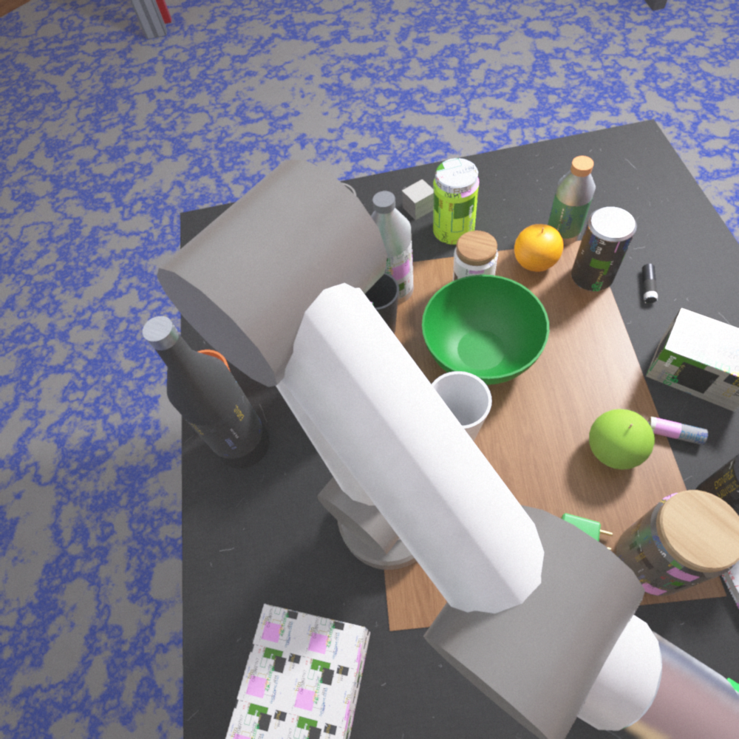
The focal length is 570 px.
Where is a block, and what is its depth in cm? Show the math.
Position in the image: (417, 199)
Edge pixels: (410, 185), (426, 213)
Size in pixels = sqrt((426 - 410)^2 + (213 - 185)^2) = 32 px
Physical size ≈ 5.5 cm
Depth = focal length * physical size / size in pixels = 570 * 5.5 / 32 = 98.0 cm
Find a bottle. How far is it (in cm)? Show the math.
Position in the image: (573, 200)
Edge pixels: (555, 194), (589, 205)
Size in pixels = sqrt((589 - 555)^2 + (205 - 194)^2) = 36 px
Physical size ≈ 5.5 cm
Depth = focal length * physical size / size in pixels = 570 * 5.5 / 36 = 87.1 cm
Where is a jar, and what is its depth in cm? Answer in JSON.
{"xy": [681, 542], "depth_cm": 55.7}
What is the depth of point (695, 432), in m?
0.745
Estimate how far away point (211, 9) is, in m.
2.818
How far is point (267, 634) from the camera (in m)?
0.635
